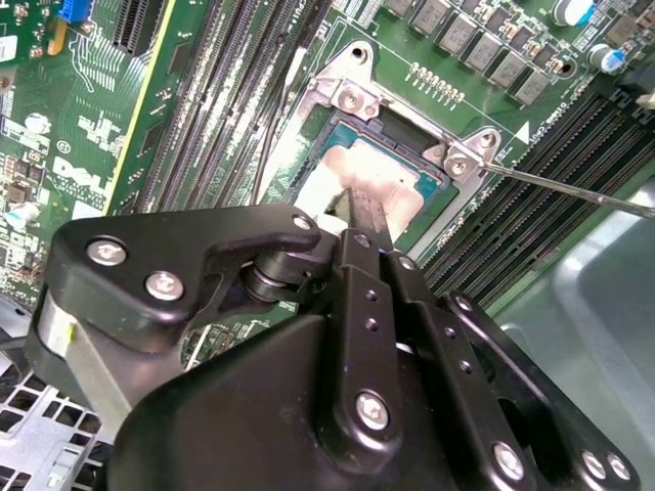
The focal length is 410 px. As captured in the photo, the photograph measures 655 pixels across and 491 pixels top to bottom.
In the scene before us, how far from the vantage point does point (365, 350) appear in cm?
7.6

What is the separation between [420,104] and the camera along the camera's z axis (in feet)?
0.472

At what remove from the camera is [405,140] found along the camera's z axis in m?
0.150

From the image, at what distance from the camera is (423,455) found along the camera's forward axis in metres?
0.070

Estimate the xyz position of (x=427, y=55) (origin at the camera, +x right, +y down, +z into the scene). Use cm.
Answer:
(3.4, -6.3, 13.5)

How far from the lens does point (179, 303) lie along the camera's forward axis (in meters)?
0.072

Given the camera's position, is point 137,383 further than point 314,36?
No

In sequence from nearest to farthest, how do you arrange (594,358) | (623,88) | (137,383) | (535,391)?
(137,383)
(535,391)
(623,88)
(594,358)

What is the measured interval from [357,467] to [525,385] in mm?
60

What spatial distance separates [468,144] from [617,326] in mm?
84

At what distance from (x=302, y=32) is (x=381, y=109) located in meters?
0.037

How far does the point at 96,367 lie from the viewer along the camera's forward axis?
0.068m

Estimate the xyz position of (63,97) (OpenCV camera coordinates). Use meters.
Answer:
(-0.098, -0.054, 0.149)

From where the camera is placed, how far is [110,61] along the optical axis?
0.142 metres

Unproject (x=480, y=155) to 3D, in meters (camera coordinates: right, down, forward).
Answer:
(0.057, -0.032, 0.150)

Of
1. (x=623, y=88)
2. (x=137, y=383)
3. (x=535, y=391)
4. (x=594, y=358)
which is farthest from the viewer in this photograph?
(x=594, y=358)

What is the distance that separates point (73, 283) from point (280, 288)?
0.055 m

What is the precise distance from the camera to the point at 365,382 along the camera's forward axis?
0.226 ft

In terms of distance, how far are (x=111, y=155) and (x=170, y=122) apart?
0.108 ft

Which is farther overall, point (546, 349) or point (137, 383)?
point (546, 349)

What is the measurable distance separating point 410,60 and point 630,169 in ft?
0.302

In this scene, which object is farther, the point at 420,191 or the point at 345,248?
the point at 420,191

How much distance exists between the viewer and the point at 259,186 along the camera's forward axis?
16.3cm
